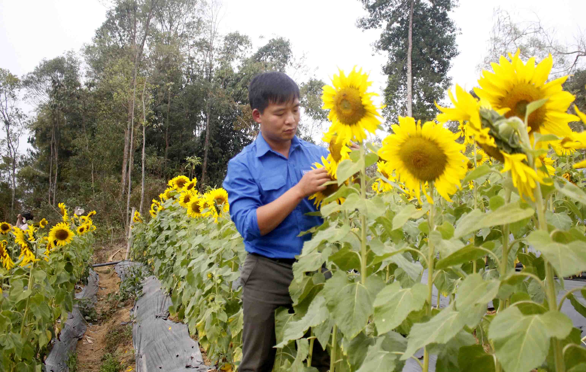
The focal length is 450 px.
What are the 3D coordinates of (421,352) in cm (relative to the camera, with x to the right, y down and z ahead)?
(72, 94, 250)

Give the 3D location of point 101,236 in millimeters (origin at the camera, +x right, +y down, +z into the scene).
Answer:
(-6593, 1721, 15328)

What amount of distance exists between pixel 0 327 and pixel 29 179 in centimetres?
3021

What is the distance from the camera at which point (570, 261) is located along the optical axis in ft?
2.16

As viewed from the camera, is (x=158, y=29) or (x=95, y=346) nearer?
(x=95, y=346)

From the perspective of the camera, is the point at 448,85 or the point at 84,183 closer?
the point at 448,85

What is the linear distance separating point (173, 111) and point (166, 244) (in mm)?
21777

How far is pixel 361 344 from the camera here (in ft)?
4.06

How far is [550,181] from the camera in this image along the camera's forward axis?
81 centimetres

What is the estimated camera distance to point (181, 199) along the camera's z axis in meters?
4.87

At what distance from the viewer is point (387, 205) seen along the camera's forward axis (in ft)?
6.07

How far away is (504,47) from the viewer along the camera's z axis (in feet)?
50.7

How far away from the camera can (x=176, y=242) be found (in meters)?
5.32

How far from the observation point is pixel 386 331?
2.99ft

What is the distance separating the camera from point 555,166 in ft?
11.9

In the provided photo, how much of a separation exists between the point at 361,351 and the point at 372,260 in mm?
251

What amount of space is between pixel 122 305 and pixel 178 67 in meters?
20.7

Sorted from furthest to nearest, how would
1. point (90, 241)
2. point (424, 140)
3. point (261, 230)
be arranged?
point (90, 241) > point (261, 230) > point (424, 140)

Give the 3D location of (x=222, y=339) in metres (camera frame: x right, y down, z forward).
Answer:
(-0.50, 1.09, 3.16)

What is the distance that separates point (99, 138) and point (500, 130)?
2667 cm

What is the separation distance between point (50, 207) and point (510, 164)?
23.6 metres

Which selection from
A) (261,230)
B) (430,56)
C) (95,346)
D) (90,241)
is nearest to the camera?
(261,230)

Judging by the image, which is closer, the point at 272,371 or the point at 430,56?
the point at 272,371
